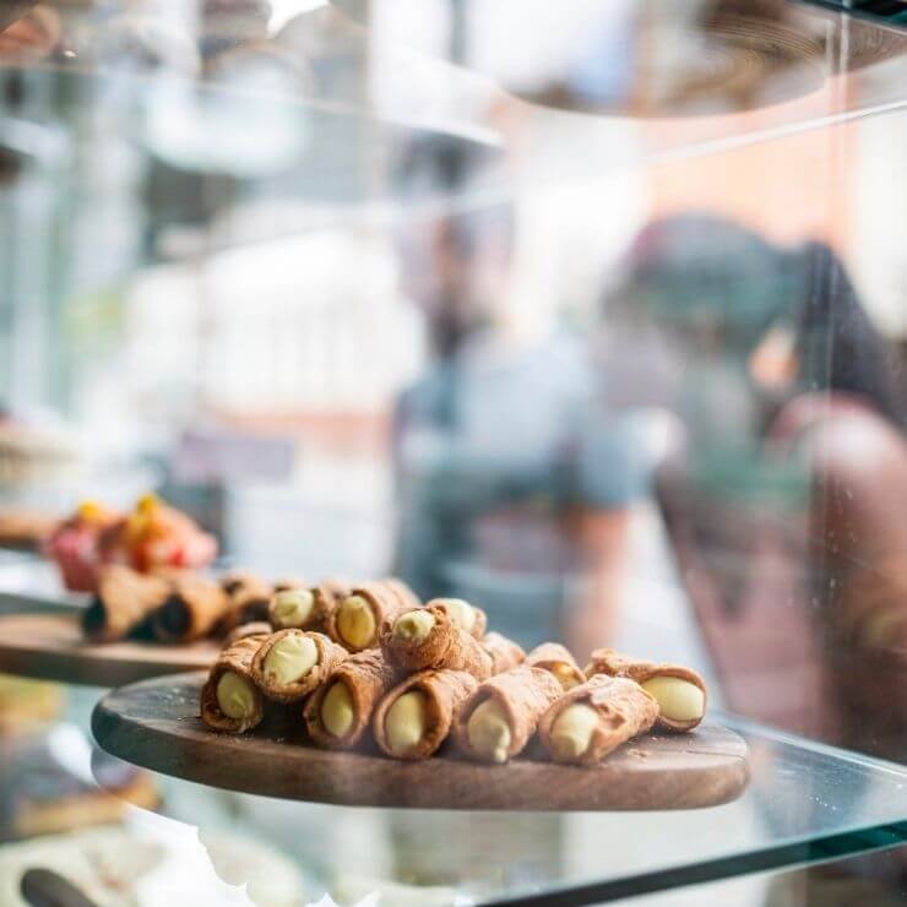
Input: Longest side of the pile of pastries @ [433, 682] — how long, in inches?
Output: 9.7 in.
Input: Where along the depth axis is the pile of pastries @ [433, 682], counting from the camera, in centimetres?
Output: It's 83.1 cm away.
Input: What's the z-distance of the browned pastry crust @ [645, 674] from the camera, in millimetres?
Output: Approximately 886 mm.
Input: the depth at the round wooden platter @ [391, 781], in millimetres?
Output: The depth is 817 mm.
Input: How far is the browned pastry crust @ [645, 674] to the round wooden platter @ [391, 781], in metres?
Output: roughly 0.152 m
